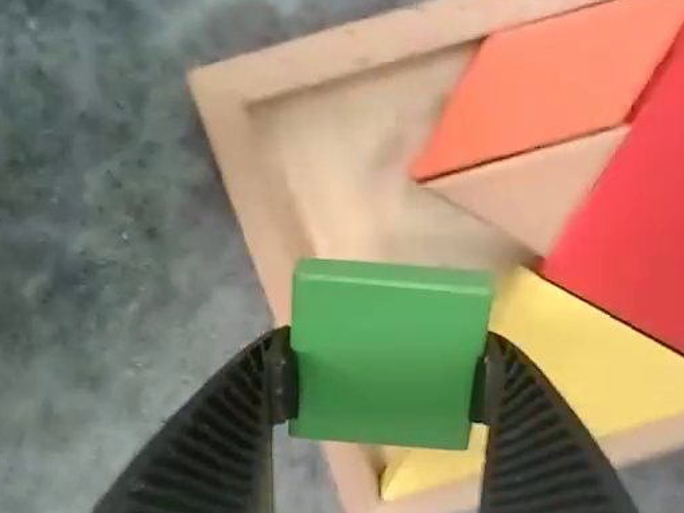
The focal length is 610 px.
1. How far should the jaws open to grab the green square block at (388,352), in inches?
1.4 in
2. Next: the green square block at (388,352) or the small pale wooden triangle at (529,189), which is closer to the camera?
the green square block
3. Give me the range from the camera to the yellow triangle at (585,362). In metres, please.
0.154 m
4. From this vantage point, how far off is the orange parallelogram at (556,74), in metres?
0.132 m
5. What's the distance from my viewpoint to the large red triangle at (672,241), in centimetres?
14.5 cm
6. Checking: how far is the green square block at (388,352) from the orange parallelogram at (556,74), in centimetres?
6.9 cm
